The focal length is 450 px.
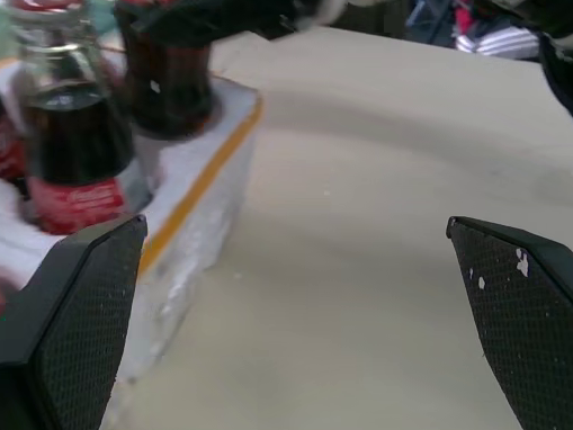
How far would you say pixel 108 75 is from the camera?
181mm

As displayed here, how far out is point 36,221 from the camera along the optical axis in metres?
0.19

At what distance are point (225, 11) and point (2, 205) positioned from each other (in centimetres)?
13.4

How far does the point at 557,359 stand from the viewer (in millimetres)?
70

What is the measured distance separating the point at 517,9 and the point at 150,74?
20.2cm

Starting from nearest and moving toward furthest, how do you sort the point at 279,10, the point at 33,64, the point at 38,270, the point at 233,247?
the point at 38,270 → the point at 33,64 → the point at 279,10 → the point at 233,247

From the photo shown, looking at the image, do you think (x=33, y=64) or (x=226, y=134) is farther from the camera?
(x=226, y=134)

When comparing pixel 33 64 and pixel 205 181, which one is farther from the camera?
pixel 205 181

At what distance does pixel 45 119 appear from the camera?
167 millimetres

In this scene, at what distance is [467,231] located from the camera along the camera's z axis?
9.8cm

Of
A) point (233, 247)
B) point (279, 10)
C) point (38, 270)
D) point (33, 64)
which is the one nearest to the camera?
point (38, 270)

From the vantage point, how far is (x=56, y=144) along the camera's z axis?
0.17 meters

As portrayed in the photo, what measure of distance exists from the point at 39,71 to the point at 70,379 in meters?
0.14

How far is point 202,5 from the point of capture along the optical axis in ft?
0.62

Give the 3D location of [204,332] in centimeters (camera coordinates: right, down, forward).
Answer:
(-4.9, 7.0, 26.6)

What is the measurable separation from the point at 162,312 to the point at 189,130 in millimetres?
100

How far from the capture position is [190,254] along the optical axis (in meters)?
0.25

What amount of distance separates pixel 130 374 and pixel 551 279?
21.6 cm

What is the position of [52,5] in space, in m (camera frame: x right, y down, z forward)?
(-0.083, -0.075, 0.149)

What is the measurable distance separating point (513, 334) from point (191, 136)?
7.77 inches

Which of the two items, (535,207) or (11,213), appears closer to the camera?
(11,213)

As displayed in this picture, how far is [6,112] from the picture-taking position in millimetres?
216

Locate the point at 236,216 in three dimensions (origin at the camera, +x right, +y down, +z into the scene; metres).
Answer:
(-0.037, 0.001, 0.331)
